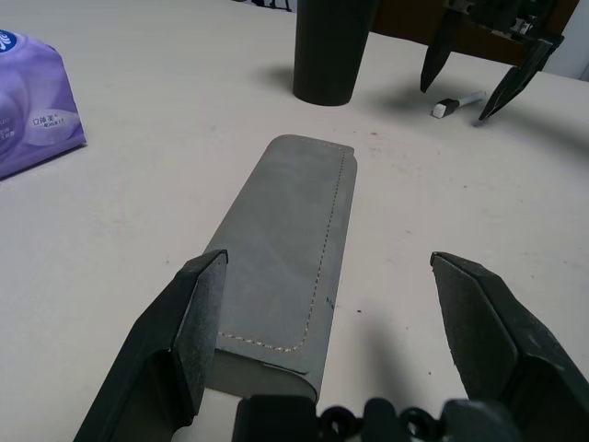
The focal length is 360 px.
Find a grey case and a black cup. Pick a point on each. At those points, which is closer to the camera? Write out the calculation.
Grey case: at (282, 229), depth ~ 15.9 cm
Black cup: at (332, 27), depth ~ 30.0 cm
Depths: 15.9 < 30.0
Closer to the camera: grey case
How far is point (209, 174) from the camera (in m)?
0.233
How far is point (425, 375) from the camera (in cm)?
14.0
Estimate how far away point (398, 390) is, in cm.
13.4
